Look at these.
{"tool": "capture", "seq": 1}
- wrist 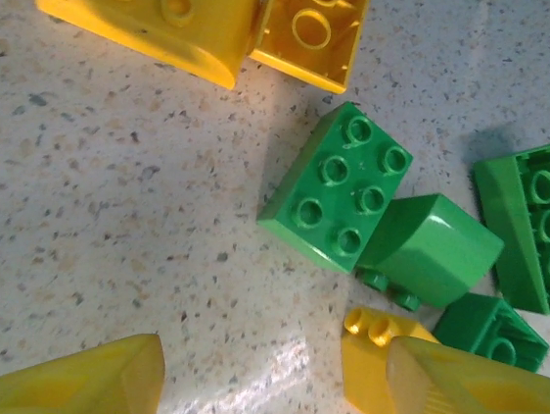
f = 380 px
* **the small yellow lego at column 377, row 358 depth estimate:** 0.119 metres
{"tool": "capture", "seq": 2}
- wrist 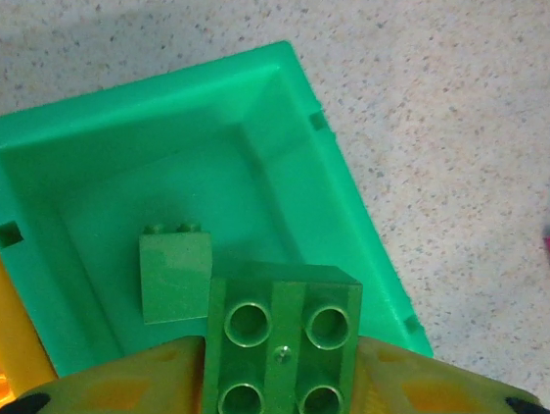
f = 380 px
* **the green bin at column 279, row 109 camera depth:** 0.161 metres
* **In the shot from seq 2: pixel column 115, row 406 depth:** 0.068 metres
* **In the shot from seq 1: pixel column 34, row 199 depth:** 0.112 metres
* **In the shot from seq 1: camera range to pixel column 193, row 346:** 0.124 metres
